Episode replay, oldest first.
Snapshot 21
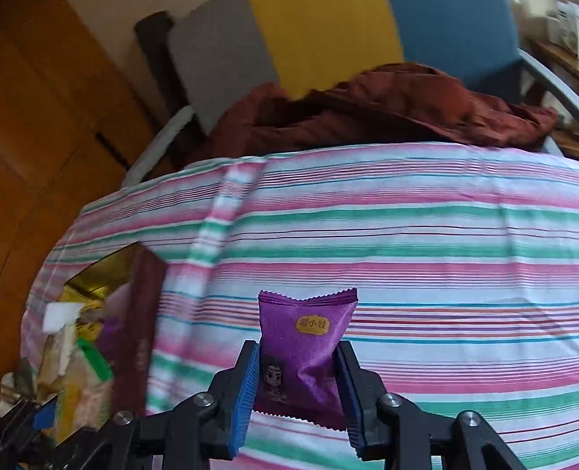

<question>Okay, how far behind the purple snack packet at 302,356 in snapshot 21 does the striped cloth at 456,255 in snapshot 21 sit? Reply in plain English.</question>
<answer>The striped cloth at 456,255 in snapshot 21 is farther by 10.3 cm.</answer>
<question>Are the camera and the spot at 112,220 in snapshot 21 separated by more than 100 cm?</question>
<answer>no</answer>
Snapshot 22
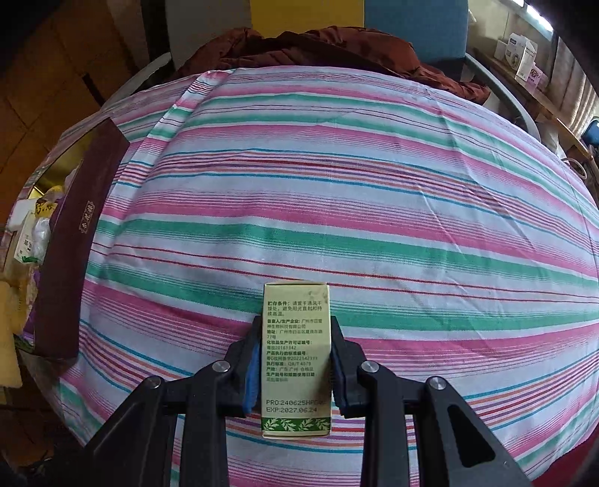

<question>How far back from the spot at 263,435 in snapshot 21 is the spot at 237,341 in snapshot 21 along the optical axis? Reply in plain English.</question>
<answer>My estimate is 6.2 cm.</answer>
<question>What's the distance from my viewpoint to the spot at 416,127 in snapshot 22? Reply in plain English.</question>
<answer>About 18.3 cm from the camera.</answer>
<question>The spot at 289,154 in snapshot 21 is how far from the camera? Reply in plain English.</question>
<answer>That's 38.9 cm.</answer>
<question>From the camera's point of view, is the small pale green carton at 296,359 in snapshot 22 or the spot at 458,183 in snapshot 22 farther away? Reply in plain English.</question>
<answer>That would be the spot at 458,183 in snapshot 22.</answer>
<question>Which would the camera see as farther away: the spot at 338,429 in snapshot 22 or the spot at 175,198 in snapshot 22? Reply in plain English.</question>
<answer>The spot at 175,198 in snapshot 22, it's more distant.</answer>
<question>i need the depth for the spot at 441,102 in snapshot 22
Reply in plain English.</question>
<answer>That's 20.2 cm.</answer>
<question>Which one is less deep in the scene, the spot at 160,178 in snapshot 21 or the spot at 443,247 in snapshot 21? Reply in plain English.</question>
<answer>Pretty sure it's the spot at 443,247 in snapshot 21.</answer>
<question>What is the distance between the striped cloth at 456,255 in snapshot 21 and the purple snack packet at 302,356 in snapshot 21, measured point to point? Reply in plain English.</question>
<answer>Roughly 17.8 cm.</answer>
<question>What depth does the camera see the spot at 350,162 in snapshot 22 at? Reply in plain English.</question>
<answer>Somewhere near 16.7 cm.</answer>
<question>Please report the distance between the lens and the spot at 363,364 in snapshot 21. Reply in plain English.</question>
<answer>Roughly 18.2 cm.</answer>
